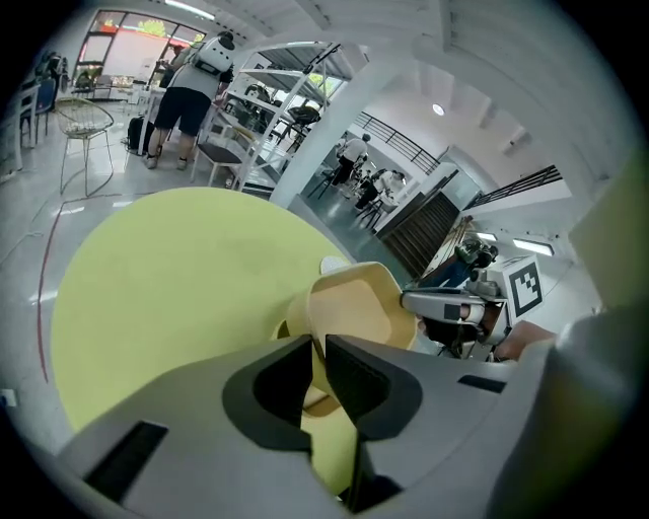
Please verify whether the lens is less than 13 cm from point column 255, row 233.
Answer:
no
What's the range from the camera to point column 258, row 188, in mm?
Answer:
1758 mm
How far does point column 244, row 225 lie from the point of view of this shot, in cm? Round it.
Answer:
29 cm
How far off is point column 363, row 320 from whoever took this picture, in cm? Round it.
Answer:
19 cm
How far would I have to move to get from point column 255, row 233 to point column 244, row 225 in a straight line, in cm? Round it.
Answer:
3 cm
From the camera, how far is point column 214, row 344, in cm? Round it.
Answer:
14 cm
